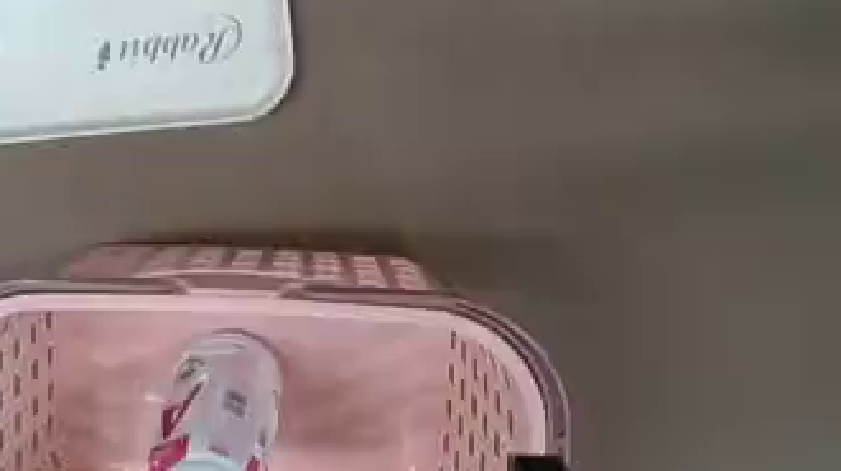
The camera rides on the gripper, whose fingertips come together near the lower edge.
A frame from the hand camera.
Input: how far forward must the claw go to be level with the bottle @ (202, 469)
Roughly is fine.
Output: About 11 inches.
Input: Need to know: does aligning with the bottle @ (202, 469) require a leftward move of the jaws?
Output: Yes.
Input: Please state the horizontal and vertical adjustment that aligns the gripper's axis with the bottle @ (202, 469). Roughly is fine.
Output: Left by 1 inch, then down by 5 inches.
